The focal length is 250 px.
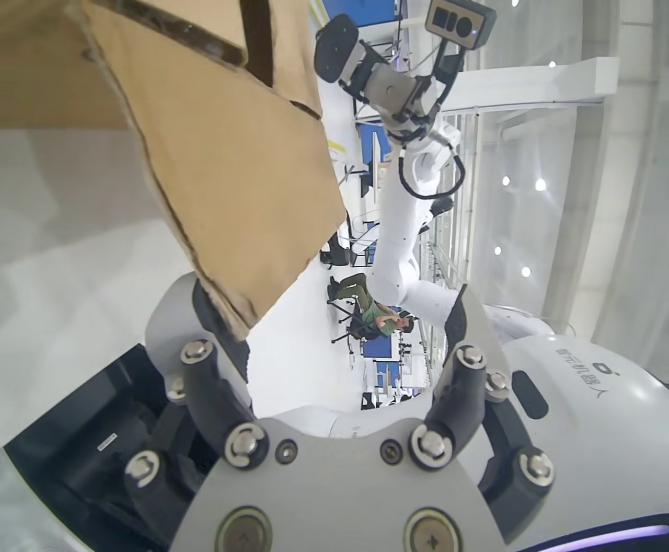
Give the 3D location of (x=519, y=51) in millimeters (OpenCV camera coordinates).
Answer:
(4257, -5384, 5436)

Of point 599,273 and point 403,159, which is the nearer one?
point 403,159

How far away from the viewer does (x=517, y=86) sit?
5245 mm

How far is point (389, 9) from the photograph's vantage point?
121.76 inches

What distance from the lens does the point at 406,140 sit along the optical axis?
34.7 centimetres

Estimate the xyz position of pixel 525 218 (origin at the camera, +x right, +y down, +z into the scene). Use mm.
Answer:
(5566, -1722, 7366)

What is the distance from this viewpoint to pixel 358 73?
0.268m

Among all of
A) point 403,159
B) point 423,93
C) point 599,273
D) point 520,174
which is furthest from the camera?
point 520,174

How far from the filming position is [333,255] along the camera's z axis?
9.636 ft

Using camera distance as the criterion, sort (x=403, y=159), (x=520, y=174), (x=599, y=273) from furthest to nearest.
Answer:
1. (x=520, y=174)
2. (x=599, y=273)
3. (x=403, y=159)

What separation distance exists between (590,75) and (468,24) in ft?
24.770

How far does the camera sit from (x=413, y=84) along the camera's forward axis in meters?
0.256

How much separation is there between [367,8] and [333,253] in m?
3.306

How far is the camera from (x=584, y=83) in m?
4.617

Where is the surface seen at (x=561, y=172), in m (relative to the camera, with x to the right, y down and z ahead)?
(6.122, -2.867, 6.569)

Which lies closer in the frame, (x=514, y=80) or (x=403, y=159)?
(x=403, y=159)

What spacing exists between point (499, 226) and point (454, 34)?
9398mm

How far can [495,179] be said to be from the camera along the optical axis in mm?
8238

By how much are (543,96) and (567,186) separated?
2597mm

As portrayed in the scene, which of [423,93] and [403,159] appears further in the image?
[403,159]

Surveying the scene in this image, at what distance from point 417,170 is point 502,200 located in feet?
30.696

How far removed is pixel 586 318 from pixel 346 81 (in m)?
6.669

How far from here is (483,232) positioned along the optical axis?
8452 mm
